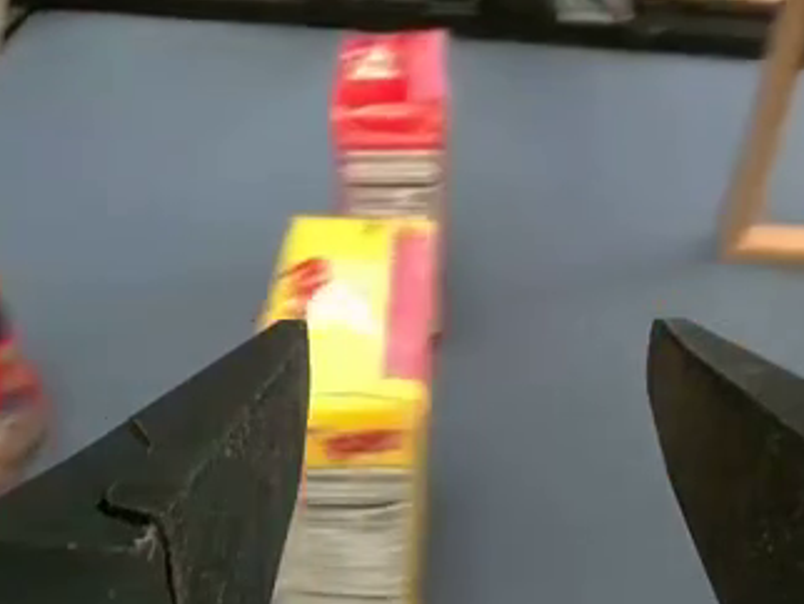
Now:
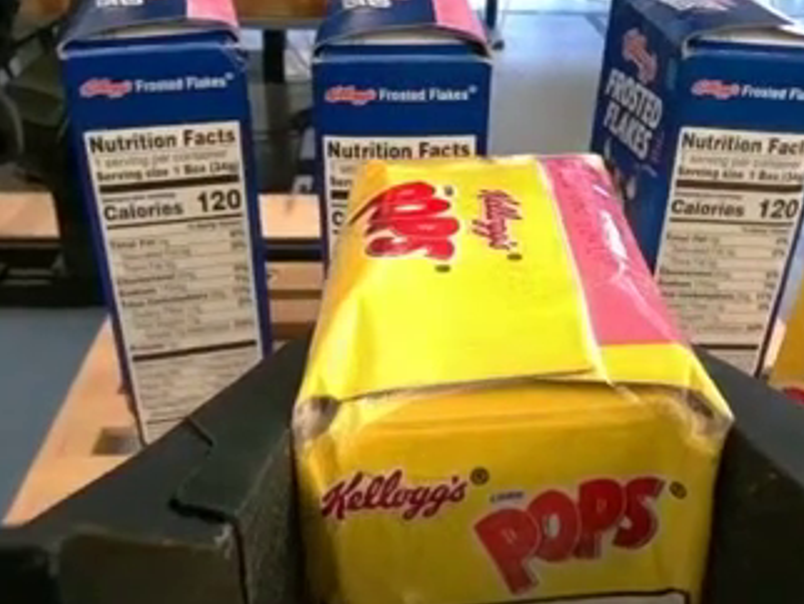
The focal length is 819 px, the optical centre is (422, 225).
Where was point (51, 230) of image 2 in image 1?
out of view
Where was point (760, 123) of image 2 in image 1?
out of view
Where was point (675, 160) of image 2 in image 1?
out of view
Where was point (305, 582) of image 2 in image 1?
on the gripper
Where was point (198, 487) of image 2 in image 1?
on the gripper
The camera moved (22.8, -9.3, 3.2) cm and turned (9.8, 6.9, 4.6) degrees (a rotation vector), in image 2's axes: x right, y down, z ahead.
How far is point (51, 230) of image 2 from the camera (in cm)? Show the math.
In image 1: out of view, so can't triangulate
Depth ~ 67.0 cm
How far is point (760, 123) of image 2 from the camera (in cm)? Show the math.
In image 1: out of view, so can't triangulate
Depth ~ 20.2 cm
